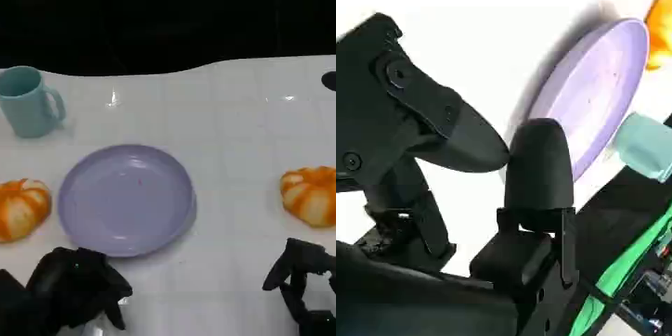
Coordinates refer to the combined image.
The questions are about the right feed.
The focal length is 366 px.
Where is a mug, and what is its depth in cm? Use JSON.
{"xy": [651, 145], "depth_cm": 52.5}
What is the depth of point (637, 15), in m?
0.365
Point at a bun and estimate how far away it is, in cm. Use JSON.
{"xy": [667, 25], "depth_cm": 37.9}
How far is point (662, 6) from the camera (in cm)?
37.6
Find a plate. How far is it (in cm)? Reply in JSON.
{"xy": [599, 84], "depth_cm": 37.7}
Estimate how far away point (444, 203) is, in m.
0.290
